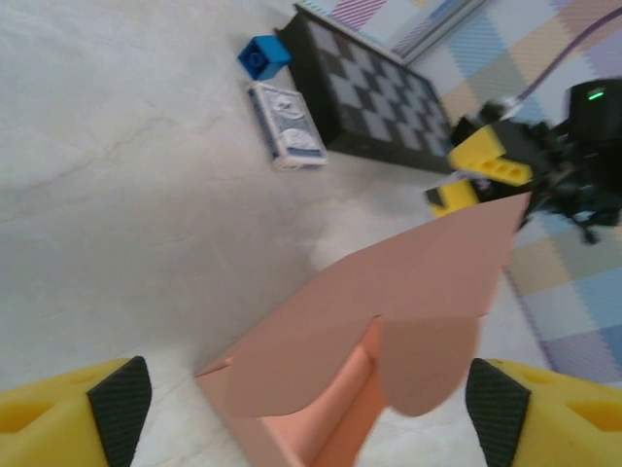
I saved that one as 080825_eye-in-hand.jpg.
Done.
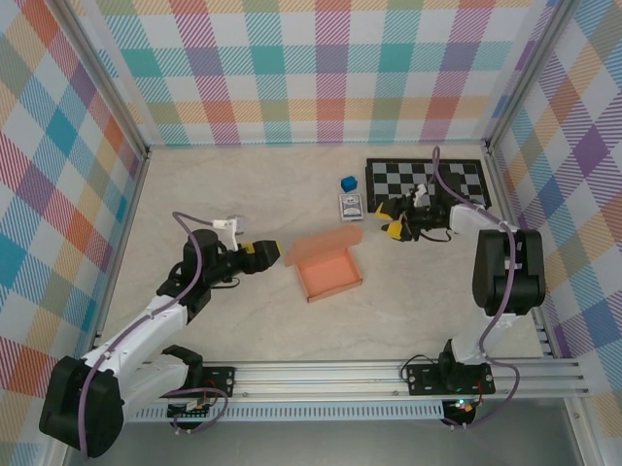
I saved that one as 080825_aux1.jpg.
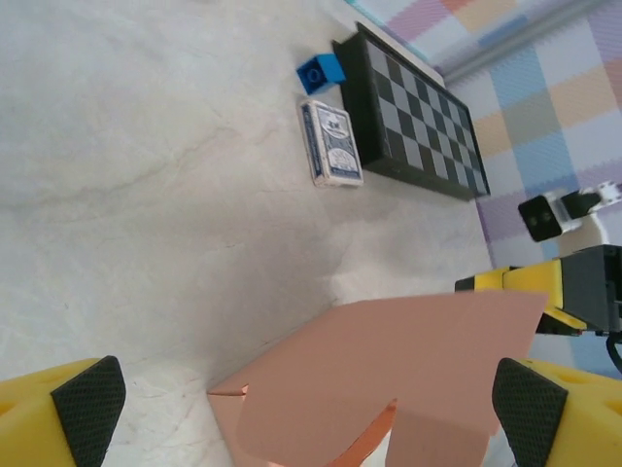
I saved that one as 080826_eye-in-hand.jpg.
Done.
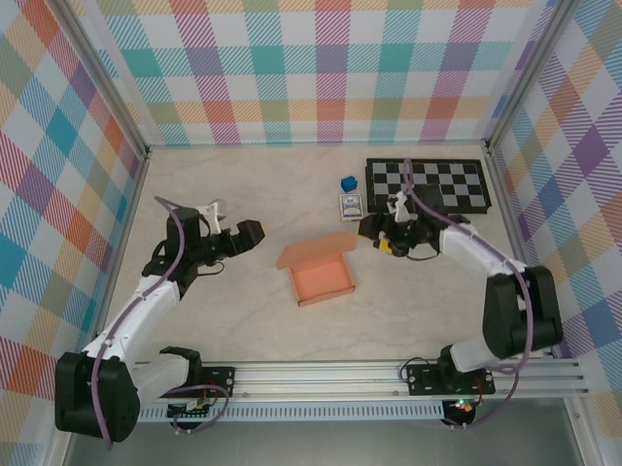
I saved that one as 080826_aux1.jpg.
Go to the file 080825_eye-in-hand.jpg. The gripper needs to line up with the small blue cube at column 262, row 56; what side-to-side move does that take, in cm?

Looks like 4 centimetres left.

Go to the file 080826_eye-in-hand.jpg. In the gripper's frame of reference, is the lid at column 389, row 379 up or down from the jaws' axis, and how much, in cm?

Should be 7 centimetres down.

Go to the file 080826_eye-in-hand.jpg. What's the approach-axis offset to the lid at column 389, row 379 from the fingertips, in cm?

Estimated 6 centimetres.

